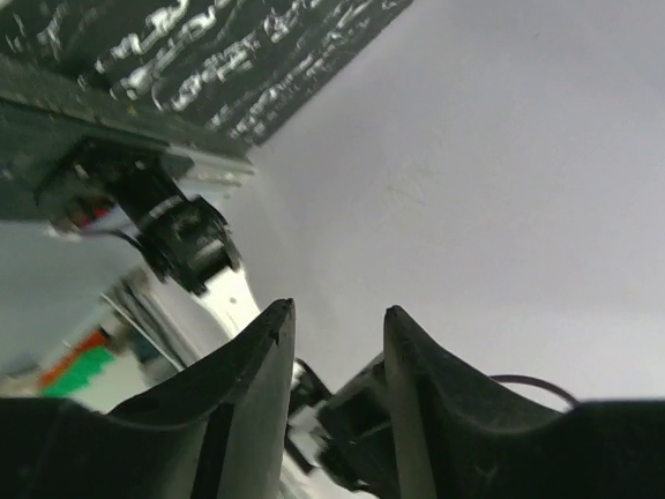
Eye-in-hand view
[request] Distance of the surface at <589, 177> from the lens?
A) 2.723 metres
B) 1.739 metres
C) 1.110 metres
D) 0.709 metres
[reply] D
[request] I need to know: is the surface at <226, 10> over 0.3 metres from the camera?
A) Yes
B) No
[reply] A
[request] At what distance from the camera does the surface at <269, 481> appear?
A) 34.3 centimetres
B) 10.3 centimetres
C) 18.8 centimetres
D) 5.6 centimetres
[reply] B
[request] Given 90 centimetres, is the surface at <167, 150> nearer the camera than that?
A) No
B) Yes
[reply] B
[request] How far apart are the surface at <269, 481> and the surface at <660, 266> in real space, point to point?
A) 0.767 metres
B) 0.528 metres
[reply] A
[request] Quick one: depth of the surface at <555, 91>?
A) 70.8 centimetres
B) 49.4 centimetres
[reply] A
